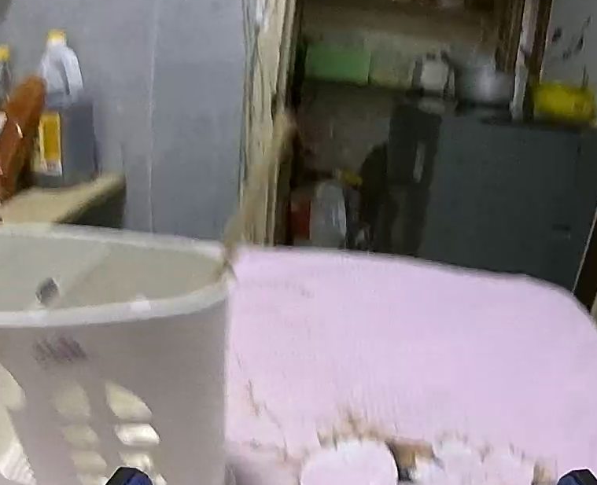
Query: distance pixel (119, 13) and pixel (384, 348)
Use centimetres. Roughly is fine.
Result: 69
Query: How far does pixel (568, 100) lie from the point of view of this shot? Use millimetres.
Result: 1150
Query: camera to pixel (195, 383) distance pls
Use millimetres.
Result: 163
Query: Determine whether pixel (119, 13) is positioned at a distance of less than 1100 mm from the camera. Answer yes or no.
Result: yes
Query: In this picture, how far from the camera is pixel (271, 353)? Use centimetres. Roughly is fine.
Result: 33
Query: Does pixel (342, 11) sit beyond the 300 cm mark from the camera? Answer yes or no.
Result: no
